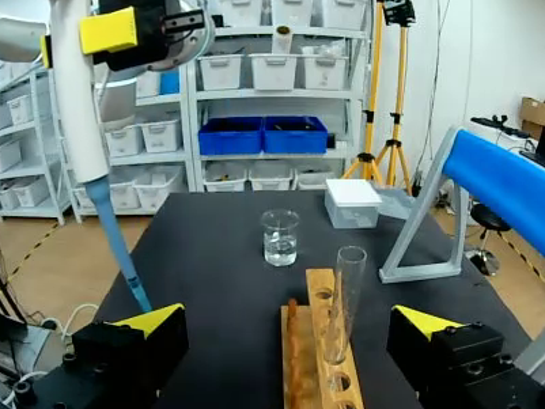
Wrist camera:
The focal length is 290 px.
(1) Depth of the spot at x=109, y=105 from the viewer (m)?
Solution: 0.353 m
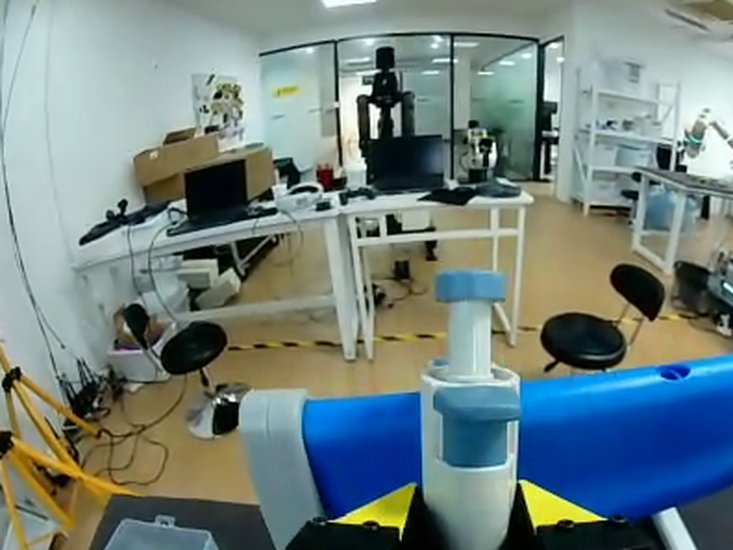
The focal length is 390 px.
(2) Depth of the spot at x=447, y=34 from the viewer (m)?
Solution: 4.761 m
